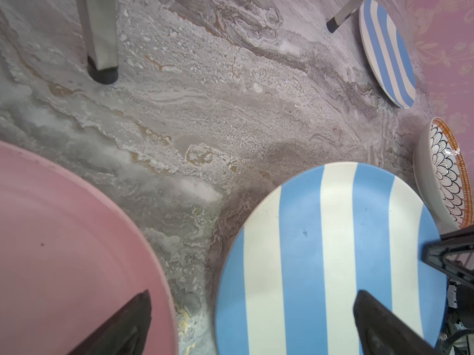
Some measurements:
Measured along the approach axis, the fingertips are short of the pink plate at pixel (38, 241) by 18 mm.
The distance from the fingertips to the striped plate at pixel (338, 258) is 102 mm.
The in-plane displacement between the gripper axis and the pink plate at pixel (38, 241) amounts to 107 mm to the left and 17 mm up.
